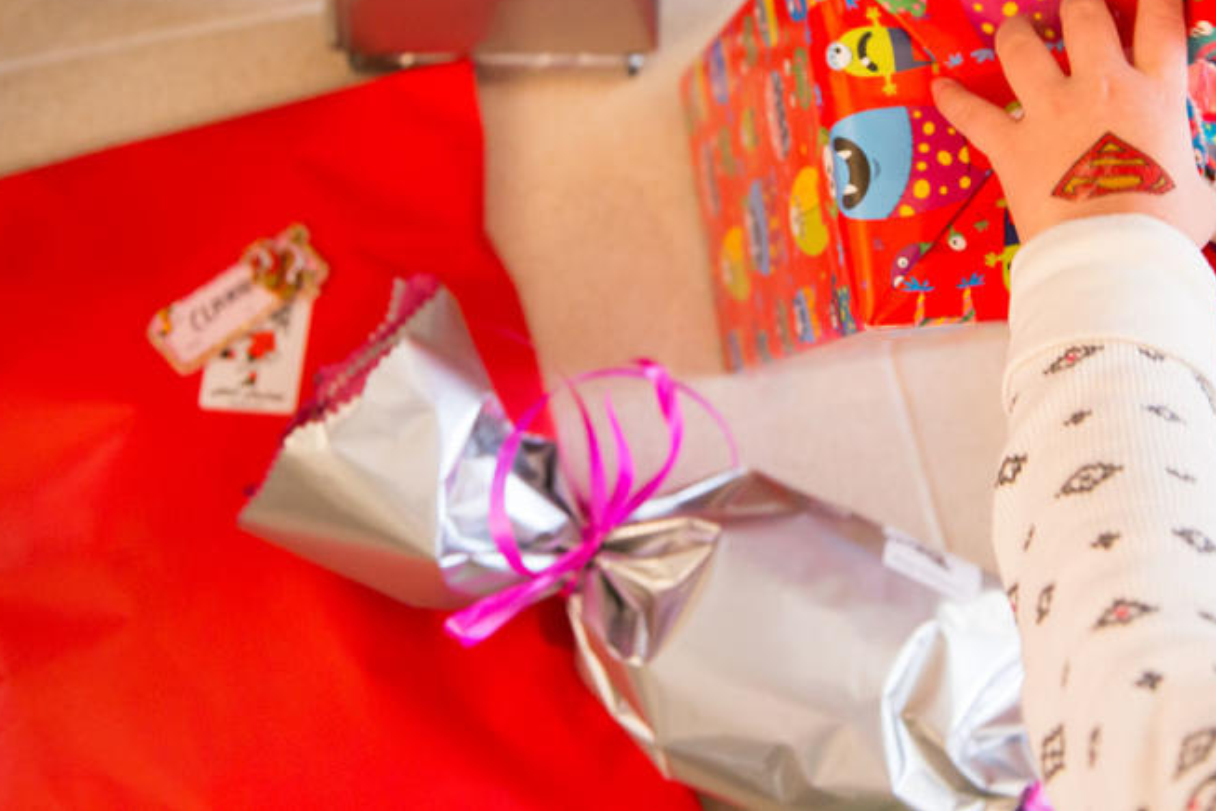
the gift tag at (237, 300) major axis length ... 8 cm
